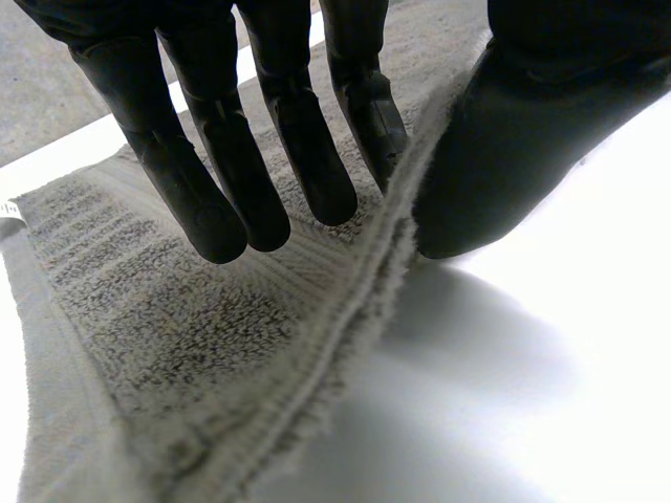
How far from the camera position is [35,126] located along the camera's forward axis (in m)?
0.578

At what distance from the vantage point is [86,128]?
0.599m

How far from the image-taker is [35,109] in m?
0.574

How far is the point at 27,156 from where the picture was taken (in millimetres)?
569

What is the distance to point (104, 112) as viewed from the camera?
63.6 centimetres

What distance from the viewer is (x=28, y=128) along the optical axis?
0.574 meters

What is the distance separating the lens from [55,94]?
0.587 meters

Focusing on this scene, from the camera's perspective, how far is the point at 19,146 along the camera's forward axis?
57.1 cm
